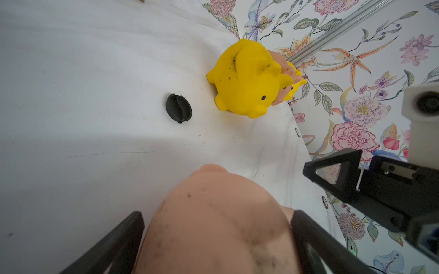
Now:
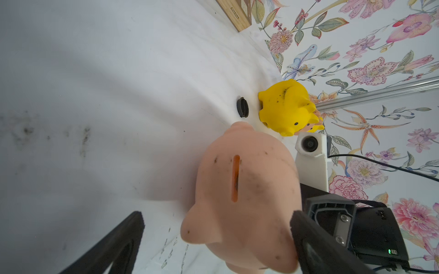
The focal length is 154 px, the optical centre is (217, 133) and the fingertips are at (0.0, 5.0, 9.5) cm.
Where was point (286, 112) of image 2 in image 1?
[244, 88]
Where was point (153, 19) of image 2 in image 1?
out of view
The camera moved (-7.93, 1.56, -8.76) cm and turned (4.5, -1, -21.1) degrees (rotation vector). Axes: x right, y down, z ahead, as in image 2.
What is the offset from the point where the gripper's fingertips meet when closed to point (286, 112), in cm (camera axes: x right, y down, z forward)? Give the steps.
Same point in image 1: (244, 88)
Lens distortion: small
With the camera's turn undone = (244, 88) rotated by (-4.5, 1, 21.1) degrees = (258, 113)
Parallax in x = 258 - 286 = -28 px
Pixels from centre = 258 - 217 = 41 px
Depth = (focal length * move right - pixels from centre * move ahead) / parallax = (154 * (-7.93) - 41 * (-8.76)) / (-28) = (-1221.22 - (-359.16)) / (-28) = -862.06 / (-28) = 30.8 cm
Right of the camera ≈ 13.7 cm
Down from the camera ≈ -3.9 cm
Offset = (right, down, depth) - fingertips = (13.7, -3.9, 30.8) - (0.0, 5.0, 9.5) = (13.7, -8.9, 21.3) cm
Would closing now pinch that exact spot? no
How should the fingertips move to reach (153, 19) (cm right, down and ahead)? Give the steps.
Same point in image 1: out of view, so can't triangulate
Estimated depth ≈ 15.5 cm
Right of the camera ≈ -6.5 cm
Down from the camera ≈ -10.8 cm
Offset = (right, down, depth) - fingertips = (-6.5, -10.8, 15.5) - (0.0, 5.0, 9.5) = (-6.5, -15.8, 6.0) cm
Would closing now pinch that exact spot? no
